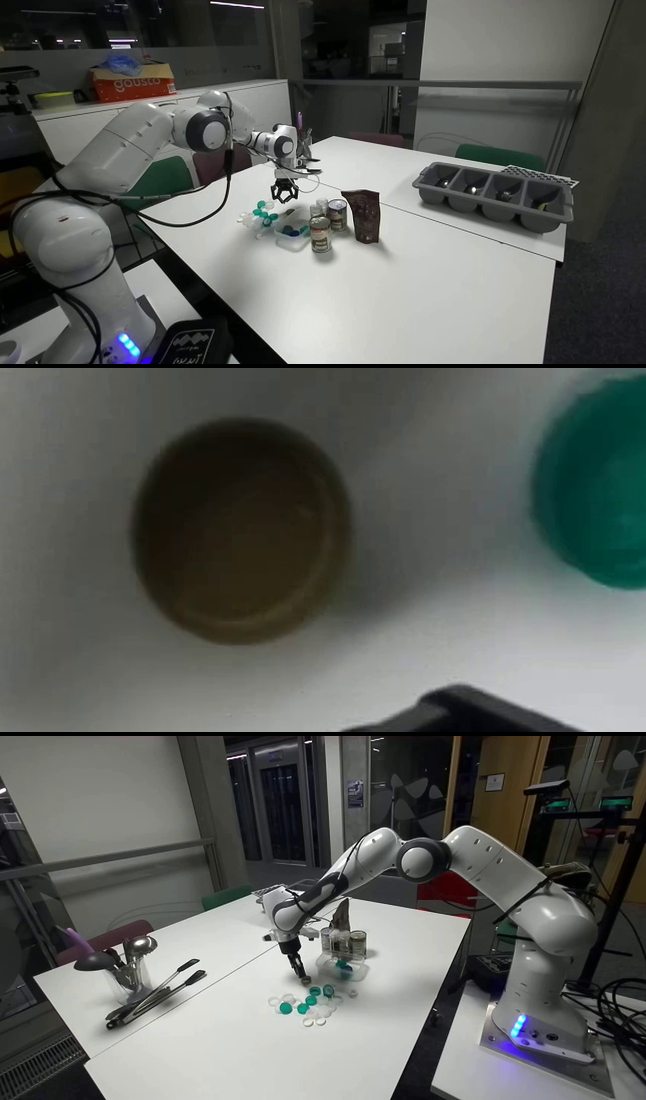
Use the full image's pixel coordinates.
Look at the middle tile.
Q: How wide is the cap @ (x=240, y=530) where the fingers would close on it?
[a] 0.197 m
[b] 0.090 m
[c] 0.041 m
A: [c] 0.041 m
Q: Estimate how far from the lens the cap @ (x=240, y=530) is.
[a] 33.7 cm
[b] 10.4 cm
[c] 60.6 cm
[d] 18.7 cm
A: [d] 18.7 cm
